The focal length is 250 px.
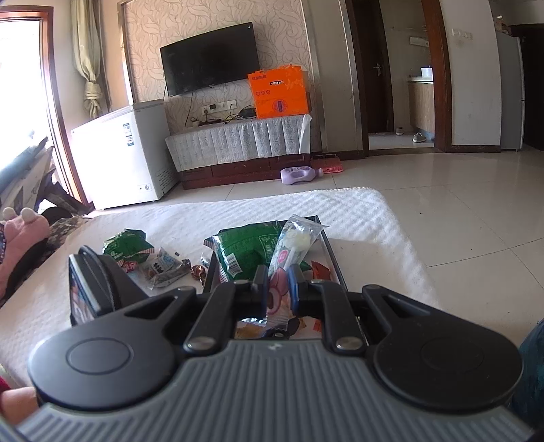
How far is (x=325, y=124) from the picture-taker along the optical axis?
2.222 metres

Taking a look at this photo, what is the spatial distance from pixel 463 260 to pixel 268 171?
159.5 cm

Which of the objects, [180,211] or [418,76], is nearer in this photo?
[180,211]

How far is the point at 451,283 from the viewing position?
0.808 m

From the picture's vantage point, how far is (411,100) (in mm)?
2992

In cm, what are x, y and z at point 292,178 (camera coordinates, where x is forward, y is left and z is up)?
(190.5, -12.5, 23.8)

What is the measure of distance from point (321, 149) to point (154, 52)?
2028 millimetres

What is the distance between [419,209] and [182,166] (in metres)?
1.903

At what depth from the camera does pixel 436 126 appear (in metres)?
2.284

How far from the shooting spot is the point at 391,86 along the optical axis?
119.67 inches

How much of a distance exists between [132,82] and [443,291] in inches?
122.53

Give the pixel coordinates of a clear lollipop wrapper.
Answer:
(295, 241)

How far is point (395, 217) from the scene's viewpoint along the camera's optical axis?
0.453 meters

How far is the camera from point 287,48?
6.441 feet

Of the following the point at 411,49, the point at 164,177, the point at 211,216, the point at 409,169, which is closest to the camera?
the point at 211,216

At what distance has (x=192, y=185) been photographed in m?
2.212

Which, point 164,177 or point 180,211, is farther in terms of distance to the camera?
point 164,177

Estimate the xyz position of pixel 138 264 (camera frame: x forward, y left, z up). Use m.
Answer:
(0.405, 0.252, -0.100)
